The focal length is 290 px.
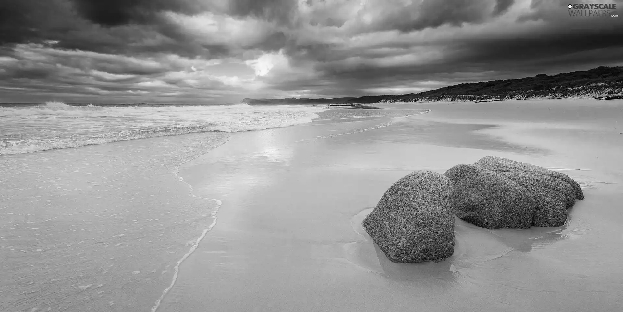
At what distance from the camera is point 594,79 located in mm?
50719

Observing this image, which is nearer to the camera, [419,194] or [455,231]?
[419,194]

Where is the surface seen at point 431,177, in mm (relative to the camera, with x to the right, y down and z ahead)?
(1348, 242, 3234)

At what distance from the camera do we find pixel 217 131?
1505 cm

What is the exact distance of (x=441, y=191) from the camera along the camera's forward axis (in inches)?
123

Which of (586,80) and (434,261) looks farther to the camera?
(586,80)

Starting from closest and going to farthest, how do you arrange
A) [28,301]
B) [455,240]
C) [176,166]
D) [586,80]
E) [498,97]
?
[28,301] → [455,240] → [176,166] → [586,80] → [498,97]

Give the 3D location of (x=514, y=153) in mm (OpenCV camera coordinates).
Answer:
(5619, -67, 7973)

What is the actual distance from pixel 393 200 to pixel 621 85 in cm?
4999

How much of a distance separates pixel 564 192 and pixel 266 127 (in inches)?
570

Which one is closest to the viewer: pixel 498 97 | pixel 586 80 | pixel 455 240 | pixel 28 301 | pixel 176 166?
pixel 28 301

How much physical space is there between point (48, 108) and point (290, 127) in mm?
29617

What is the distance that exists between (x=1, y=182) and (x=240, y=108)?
170 feet

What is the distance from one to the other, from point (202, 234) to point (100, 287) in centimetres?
118

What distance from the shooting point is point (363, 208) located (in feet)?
14.5

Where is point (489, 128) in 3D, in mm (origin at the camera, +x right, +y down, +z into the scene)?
(8797, -1358, 14281)

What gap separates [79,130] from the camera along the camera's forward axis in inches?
530

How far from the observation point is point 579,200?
4.46 meters

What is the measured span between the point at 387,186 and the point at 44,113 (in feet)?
104

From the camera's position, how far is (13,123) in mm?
16625

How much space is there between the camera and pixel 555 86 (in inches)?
1975

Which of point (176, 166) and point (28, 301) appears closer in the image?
point (28, 301)

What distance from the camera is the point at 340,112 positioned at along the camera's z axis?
38.6 m
